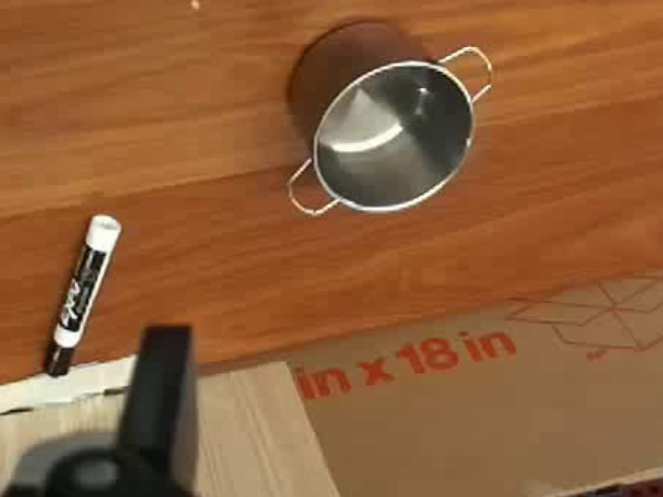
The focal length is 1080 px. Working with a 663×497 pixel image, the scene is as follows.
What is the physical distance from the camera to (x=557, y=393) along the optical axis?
710 mm

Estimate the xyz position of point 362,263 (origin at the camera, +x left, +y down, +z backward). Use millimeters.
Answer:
(-21, 10, -727)

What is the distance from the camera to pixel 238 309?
0.719 metres

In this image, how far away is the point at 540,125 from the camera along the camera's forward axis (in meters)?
0.703

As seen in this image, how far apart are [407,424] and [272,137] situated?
20.5 cm

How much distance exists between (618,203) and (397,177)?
190mm

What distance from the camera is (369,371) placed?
736 mm

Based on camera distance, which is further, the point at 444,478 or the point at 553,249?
the point at 553,249

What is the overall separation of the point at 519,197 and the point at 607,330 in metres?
0.113

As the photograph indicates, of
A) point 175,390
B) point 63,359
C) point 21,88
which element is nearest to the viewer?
point 175,390

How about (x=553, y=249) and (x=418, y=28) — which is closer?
(x=418, y=28)

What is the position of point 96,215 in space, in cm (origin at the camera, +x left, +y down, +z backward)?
(14.3, -2.0, -65.1)

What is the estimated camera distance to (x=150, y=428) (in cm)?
12.5

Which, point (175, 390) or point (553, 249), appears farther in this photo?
point (553, 249)

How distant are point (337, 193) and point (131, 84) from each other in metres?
0.134

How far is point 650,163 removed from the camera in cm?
74.5

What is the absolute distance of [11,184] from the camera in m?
0.626

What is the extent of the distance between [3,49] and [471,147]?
274 mm

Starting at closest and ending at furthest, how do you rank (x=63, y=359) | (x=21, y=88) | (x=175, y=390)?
(x=175, y=390), (x=21, y=88), (x=63, y=359)

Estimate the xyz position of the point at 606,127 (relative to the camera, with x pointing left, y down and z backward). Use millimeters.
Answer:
(-182, -80, -718)

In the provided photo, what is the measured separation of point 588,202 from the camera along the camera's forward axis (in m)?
0.747

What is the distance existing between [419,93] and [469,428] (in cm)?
21.5

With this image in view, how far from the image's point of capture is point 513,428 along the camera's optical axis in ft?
2.259
